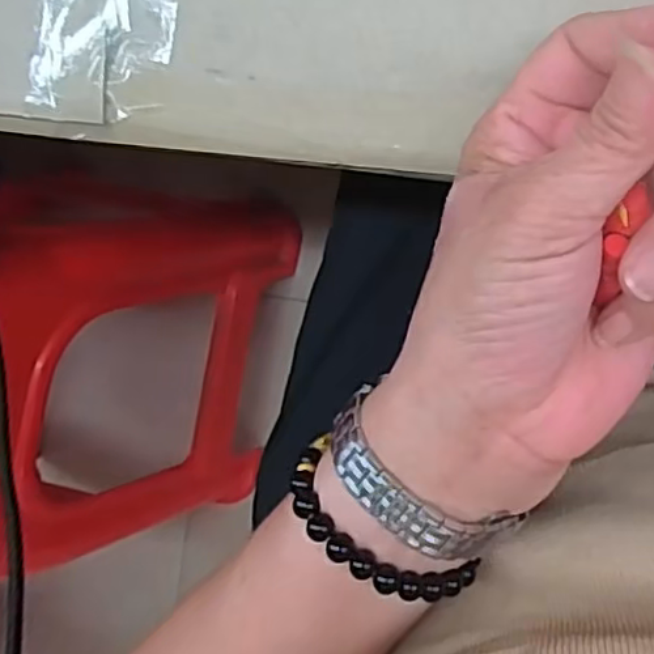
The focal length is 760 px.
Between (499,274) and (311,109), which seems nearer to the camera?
(499,274)

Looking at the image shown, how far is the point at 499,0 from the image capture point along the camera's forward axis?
0.230 meters

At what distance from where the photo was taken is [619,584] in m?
0.250

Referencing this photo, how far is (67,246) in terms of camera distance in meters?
0.712

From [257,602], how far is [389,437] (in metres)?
0.074

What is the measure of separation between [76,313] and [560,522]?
552 millimetres

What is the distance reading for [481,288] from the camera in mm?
191

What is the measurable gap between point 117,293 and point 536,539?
58.3 cm

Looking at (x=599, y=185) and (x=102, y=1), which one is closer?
(x=599, y=185)

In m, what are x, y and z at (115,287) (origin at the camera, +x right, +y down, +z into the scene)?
(-0.197, -0.043, 0.776)

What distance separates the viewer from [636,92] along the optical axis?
0.166 metres

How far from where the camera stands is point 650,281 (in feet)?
0.605

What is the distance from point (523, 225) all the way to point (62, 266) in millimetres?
590

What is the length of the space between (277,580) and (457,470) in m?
0.072

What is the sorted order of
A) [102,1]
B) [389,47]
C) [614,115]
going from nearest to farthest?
[614,115] → [389,47] → [102,1]

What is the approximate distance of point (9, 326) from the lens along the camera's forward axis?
0.649 metres

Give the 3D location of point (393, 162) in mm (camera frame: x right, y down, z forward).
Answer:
(23, -56, 256)

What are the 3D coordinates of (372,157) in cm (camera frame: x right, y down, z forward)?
(1.6, -5.8, 25.7)

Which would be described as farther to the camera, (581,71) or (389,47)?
(389,47)

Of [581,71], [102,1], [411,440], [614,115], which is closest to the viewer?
[614,115]

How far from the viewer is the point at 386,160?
0.256 metres

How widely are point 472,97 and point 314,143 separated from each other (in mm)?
58

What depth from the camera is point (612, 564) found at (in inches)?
10.04
